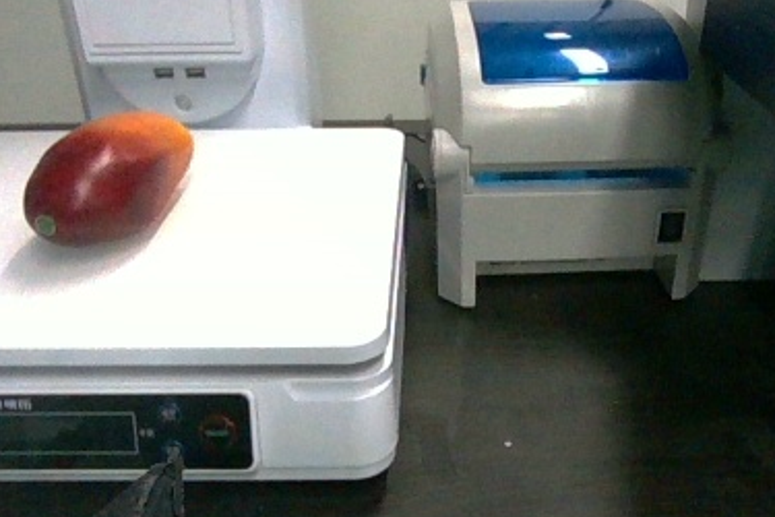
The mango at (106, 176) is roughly 3.4 inches across.
